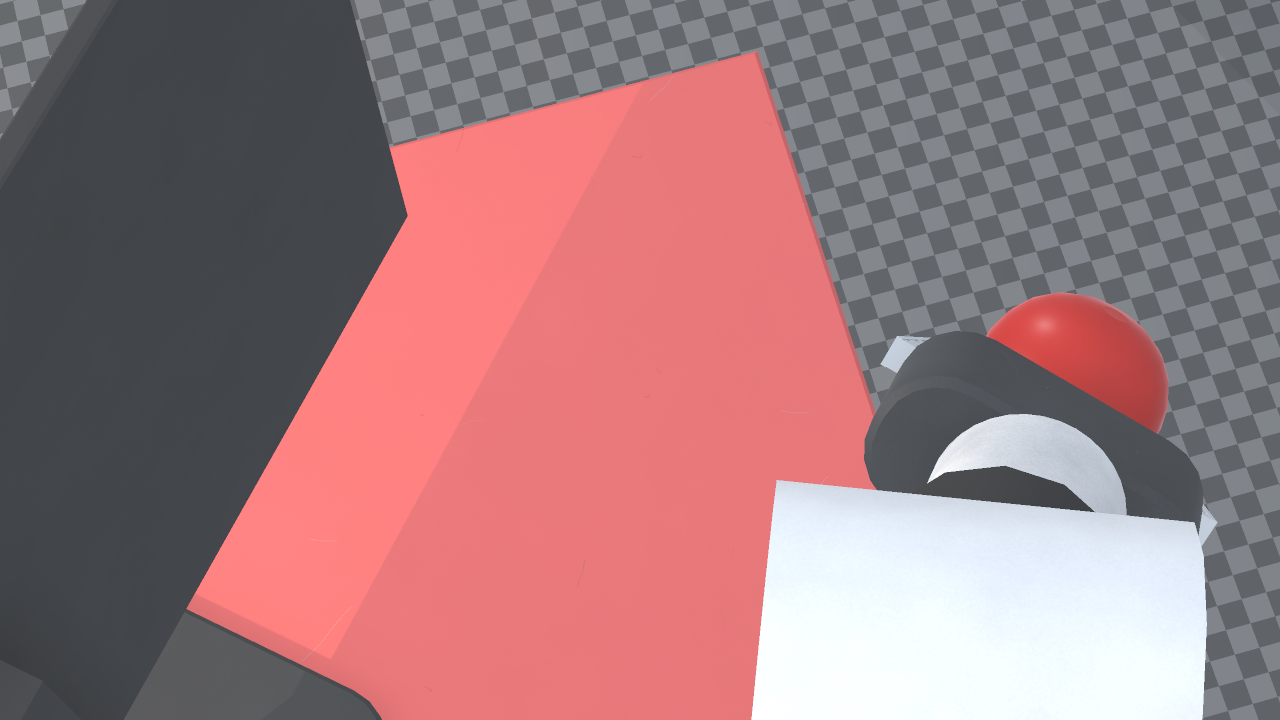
the point at (316,35) z distance from camera:
917 mm
the point at (447,362) camera distance:
1186 mm
measured depth of the point at (730,649):
1138 mm
camera depth of the point at (281,700):
1125 mm
the point at (511,424) distance from viewpoint:
1175 mm
